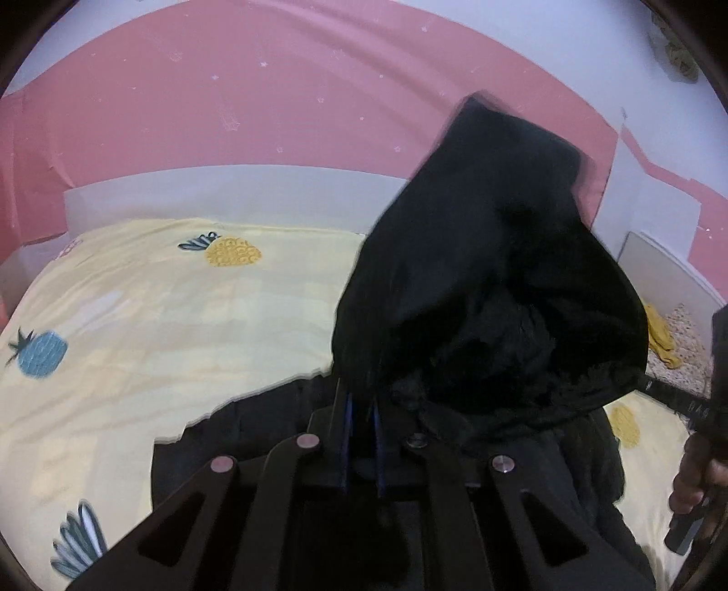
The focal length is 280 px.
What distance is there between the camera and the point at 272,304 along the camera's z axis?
1.357ft

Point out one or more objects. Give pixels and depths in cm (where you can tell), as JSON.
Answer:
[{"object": "white headboard", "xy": [204, 191], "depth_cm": 51.7}, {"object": "large black hooded garment", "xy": [491, 282]}]

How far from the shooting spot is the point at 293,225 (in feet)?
2.008

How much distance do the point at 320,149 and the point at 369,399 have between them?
1.863ft

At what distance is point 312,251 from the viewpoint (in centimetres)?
55.6

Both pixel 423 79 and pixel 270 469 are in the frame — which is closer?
pixel 270 469

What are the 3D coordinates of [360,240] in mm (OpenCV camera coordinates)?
(0, -165, 625)

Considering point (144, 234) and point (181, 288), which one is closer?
point (181, 288)

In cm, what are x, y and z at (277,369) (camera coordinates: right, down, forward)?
(-9.9, 6.9, 32.1)

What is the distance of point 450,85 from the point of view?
17.79 inches

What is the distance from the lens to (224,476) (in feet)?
0.189

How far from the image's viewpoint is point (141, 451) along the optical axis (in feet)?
0.604

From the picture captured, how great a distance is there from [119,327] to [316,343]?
0.300 meters

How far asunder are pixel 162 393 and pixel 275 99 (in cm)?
56.1

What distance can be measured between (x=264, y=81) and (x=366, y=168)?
30.7 centimetres

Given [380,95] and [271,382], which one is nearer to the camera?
[271,382]

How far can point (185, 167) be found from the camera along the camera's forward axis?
472mm

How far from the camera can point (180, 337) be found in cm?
31.9
